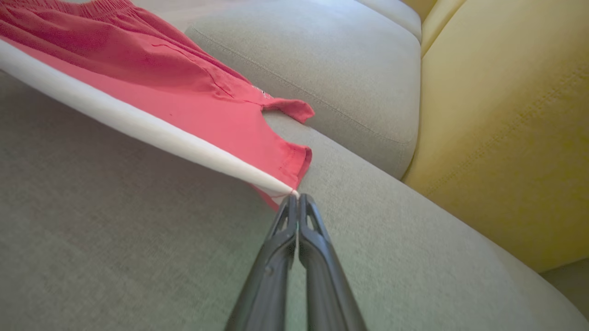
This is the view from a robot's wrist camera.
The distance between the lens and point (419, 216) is twenty-six centimetres.
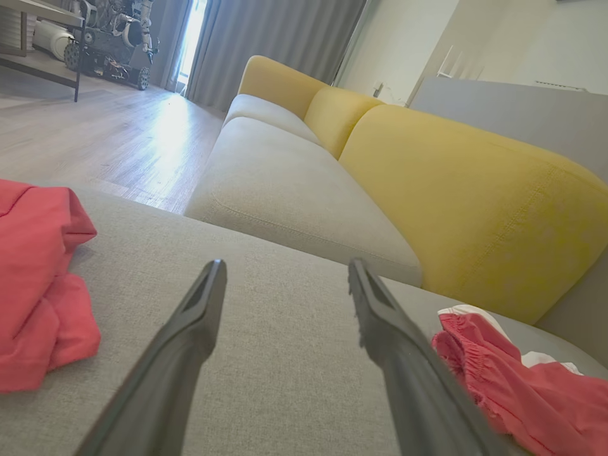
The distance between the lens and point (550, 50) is one hundred thirty-seven centimetres.
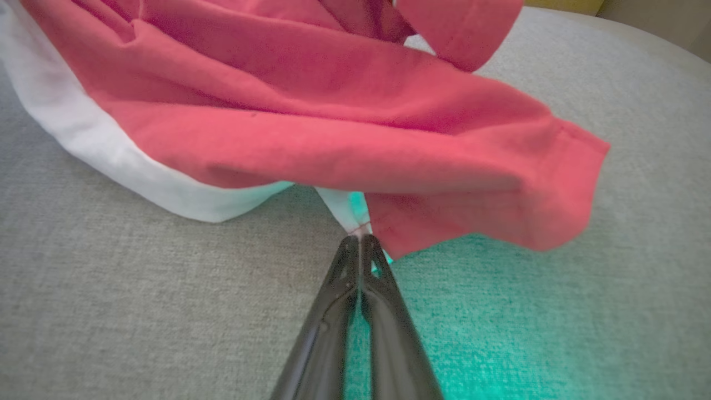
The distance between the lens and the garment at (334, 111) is ten centimetres.
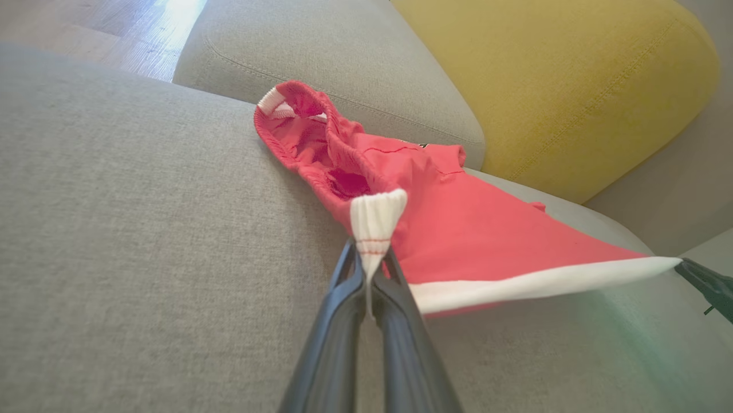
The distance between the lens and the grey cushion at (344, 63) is forty-three centimetres.
